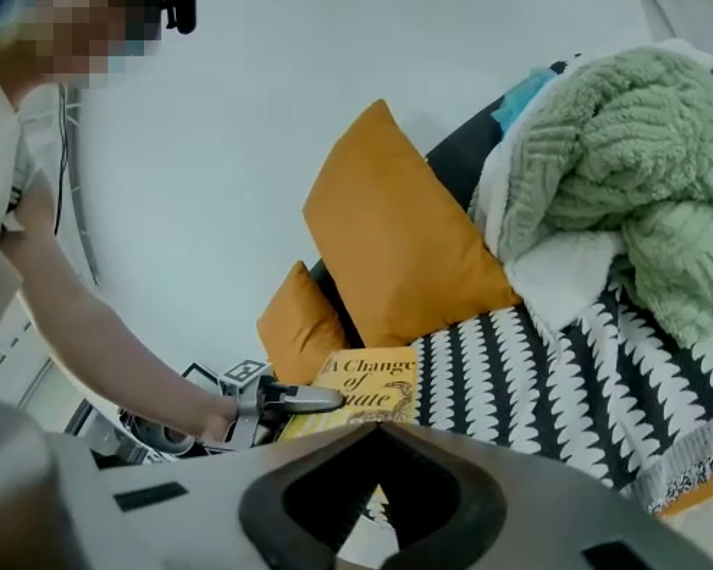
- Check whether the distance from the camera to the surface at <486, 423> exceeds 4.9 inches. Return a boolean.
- true
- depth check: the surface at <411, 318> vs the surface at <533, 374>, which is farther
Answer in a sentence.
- It's the surface at <411, 318>.
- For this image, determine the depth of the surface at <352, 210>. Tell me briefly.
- 18.2 inches or so.
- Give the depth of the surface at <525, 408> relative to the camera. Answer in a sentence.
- That's 6.8 inches.
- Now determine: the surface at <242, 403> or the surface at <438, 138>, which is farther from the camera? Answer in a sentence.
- The more distant is the surface at <438, 138>.
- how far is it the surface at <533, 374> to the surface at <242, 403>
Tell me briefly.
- Looks like 14.0 inches.
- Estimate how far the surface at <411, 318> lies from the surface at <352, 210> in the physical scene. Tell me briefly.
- Approximately 10.2 inches.
